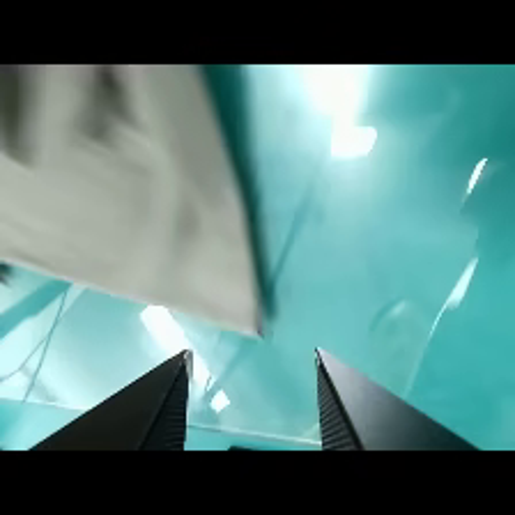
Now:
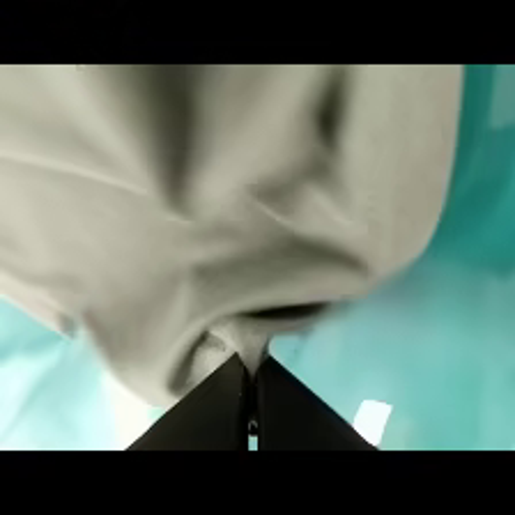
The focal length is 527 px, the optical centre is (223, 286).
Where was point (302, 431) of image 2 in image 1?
on the gripper
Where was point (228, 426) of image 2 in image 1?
on the gripper
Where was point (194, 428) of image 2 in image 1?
on the gripper
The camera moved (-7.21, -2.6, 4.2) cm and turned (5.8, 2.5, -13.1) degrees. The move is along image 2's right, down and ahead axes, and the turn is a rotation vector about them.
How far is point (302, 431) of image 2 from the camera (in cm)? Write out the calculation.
Match in image 1: it moves with the camera, so can't triangulate
Depth ≈ 11.3 cm
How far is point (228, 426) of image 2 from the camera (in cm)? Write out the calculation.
Match in image 1: it moves with the camera, so can't triangulate
Depth ≈ 11.3 cm
